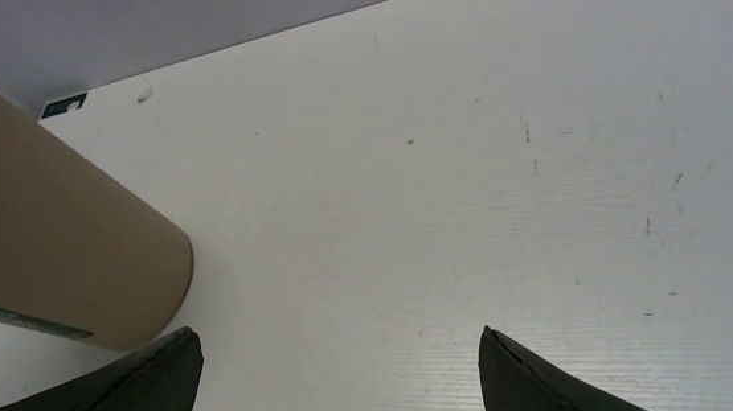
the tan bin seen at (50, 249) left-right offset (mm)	left: 239
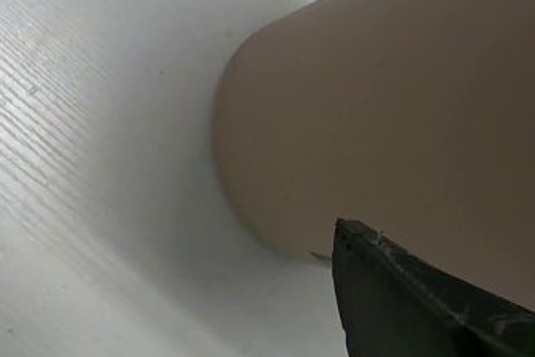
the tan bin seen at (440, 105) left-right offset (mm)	right: 90
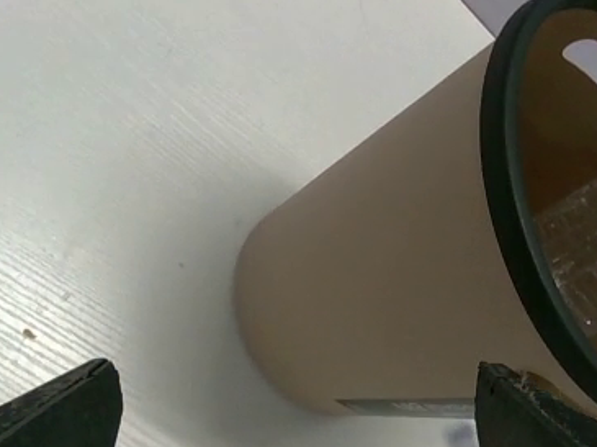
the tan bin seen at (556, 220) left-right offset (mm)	right: 128
